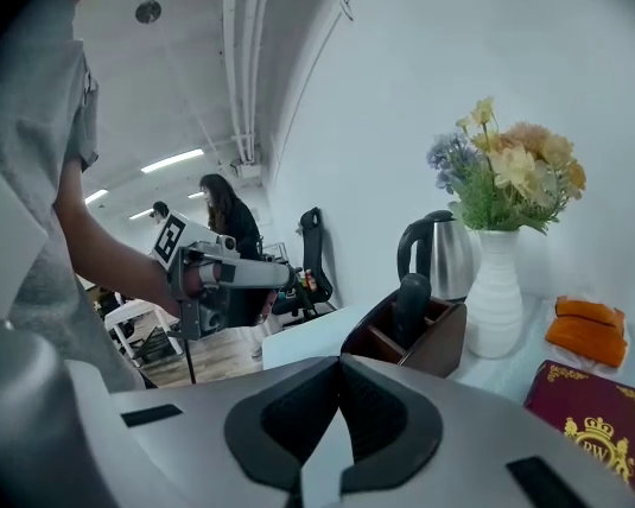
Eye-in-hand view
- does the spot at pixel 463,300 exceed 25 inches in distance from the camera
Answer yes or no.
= No.
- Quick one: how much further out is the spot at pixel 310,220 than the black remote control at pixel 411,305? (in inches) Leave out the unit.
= 56.2
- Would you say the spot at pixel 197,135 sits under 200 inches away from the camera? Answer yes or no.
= Yes.
